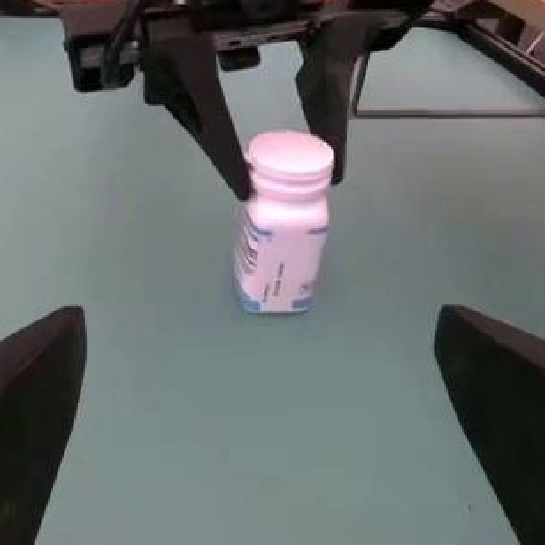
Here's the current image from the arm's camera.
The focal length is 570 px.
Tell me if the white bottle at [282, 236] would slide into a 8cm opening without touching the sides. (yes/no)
Yes.

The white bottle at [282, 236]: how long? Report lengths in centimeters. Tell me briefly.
Looks like 9cm.

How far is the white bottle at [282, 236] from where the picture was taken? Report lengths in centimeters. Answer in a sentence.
It's about 26cm away.

